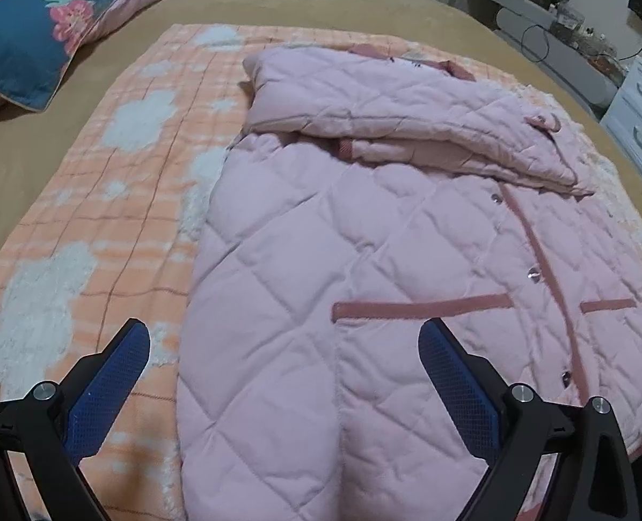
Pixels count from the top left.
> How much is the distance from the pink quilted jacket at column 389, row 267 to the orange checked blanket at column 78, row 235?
Roughly 252 mm.
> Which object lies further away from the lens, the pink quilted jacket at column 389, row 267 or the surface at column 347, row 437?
That's the pink quilted jacket at column 389, row 267.
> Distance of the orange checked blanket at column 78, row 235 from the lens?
225 mm, roughly.
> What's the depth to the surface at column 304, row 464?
Depth: 148 mm.
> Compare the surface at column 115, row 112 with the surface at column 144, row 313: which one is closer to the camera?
The surface at column 144, row 313 sits closer.
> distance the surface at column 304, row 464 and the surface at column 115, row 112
Roughly 439 mm in a straight line.
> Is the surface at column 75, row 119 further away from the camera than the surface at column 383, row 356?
yes
